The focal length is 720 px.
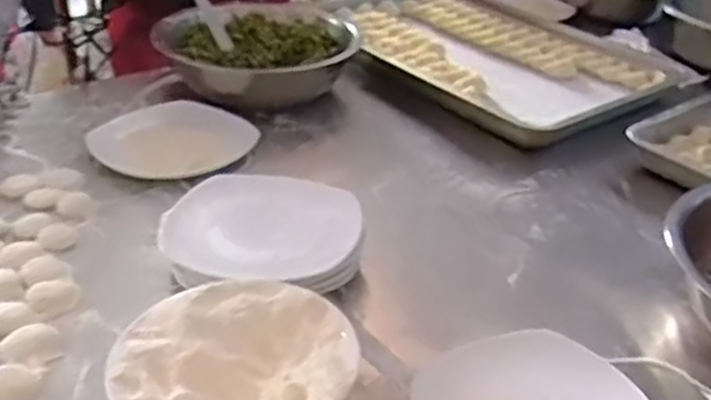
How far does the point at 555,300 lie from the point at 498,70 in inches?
23.68

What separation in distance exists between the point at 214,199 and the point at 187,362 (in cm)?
20.7

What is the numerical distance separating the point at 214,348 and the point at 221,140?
386mm

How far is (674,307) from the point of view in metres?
0.726

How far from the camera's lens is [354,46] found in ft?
3.642

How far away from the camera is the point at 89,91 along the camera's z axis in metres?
1.083

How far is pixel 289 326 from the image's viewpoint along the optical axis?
57.9 centimetres

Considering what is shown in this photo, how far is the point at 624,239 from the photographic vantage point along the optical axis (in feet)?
2.634

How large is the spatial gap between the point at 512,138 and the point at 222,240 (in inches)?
18.42

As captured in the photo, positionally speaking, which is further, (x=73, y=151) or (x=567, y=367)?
(x=73, y=151)

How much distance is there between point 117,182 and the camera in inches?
33.36

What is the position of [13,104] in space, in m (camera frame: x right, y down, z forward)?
(-0.452, -0.126, 1.004)

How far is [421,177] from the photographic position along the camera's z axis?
89.0cm

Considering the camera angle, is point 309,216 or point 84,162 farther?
point 84,162

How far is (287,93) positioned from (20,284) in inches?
17.98

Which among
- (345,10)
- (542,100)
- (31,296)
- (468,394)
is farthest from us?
(345,10)

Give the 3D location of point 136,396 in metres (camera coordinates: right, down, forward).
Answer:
(-0.151, 0.136, 0.508)

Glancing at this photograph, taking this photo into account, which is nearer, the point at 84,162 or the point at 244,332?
the point at 244,332

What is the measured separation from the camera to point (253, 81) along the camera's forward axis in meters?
0.984

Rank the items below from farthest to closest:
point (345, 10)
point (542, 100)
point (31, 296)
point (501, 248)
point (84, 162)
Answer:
point (345, 10) > point (542, 100) > point (84, 162) > point (501, 248) > point (31, 296)

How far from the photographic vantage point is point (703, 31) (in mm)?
1218

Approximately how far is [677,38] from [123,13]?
1038 millimetres

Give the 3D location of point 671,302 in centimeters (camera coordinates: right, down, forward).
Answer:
(33.1, 10.7, 72.2)
